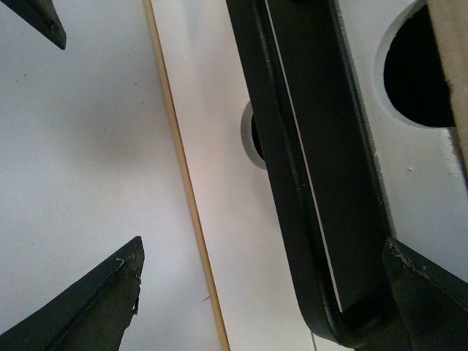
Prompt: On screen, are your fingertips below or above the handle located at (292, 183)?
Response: Below

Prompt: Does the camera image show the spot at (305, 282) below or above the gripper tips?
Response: Below

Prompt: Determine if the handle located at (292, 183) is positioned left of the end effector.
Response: No

